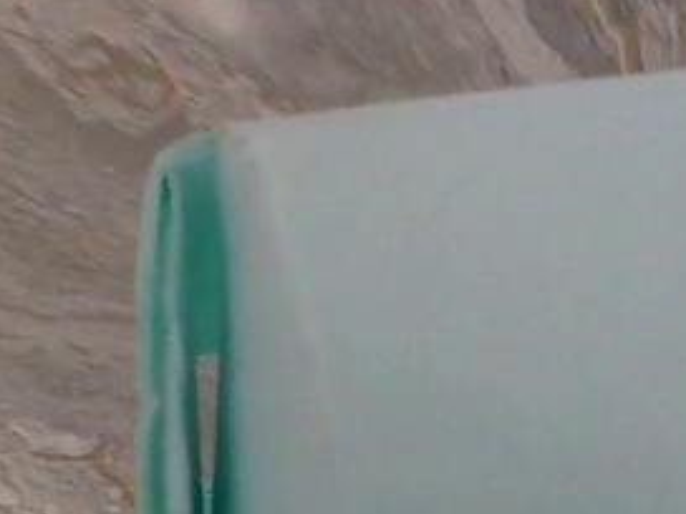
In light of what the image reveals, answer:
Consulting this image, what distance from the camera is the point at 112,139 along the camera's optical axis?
6.96 inches

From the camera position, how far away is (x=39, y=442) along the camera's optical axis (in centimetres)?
16.6

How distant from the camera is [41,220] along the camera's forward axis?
0.558 ft

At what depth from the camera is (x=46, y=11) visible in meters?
0.174

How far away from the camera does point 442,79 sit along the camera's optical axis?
0.205 meters

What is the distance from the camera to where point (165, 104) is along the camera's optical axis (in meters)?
0.182

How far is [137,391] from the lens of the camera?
0.173 metres

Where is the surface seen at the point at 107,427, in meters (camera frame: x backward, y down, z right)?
(-0.171, 0.030, -0.042)

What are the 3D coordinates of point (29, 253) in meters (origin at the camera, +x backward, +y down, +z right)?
(-0.169, -0.001, -0.055)

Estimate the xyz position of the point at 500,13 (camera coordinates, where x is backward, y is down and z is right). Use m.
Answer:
(-0.212, -0.049, 0.031)

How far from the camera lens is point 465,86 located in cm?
20.7

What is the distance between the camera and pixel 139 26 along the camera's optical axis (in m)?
0.181
